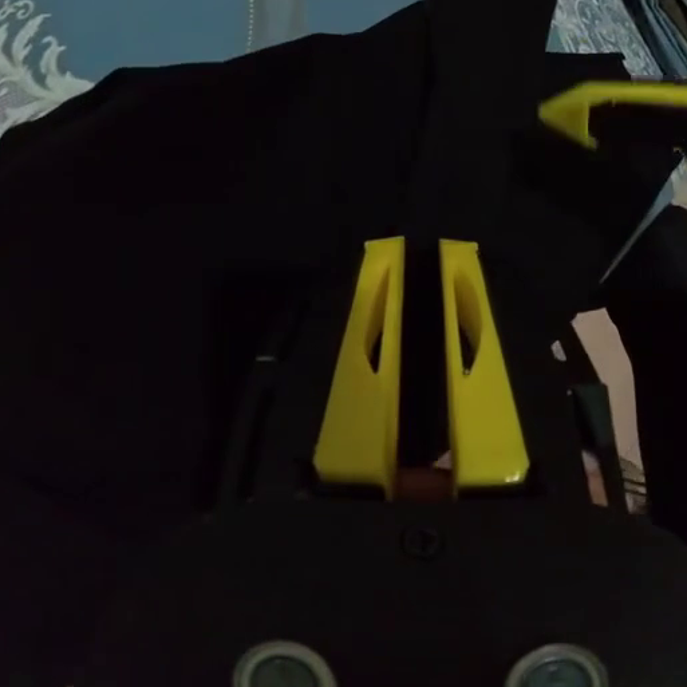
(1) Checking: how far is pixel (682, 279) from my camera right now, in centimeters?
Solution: The depth is 35.7 centimeters.
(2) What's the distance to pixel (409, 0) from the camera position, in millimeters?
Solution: Roughly 246 millimeters.
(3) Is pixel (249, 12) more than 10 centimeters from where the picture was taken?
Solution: Yes.
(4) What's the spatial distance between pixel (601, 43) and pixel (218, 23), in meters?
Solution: Around 0.545 meters, point to point.
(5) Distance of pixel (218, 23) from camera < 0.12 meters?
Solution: No.
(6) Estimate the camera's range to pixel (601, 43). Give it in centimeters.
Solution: Depth: 34.5 centimeters.
